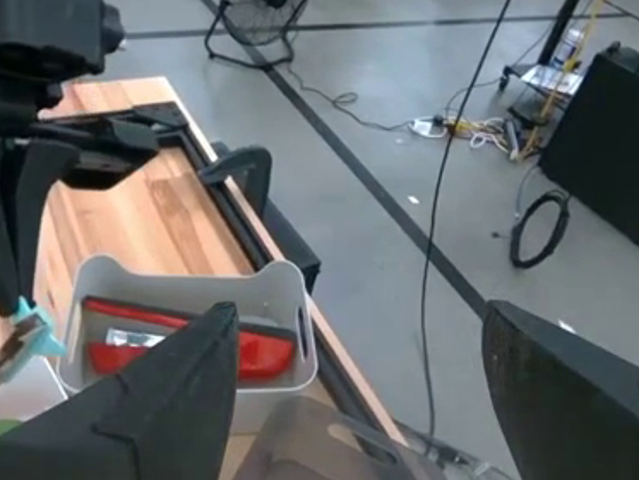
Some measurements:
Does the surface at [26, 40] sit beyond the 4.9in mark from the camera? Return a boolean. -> True
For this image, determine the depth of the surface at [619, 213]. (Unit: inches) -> Approximately 89.7in
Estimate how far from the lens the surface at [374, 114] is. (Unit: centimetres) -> Approximately 263.6cm
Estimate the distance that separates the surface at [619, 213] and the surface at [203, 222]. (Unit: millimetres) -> Approximately 2132mm
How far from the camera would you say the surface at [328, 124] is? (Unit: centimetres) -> Approximately 248.4cm
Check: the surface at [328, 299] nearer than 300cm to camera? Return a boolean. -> True
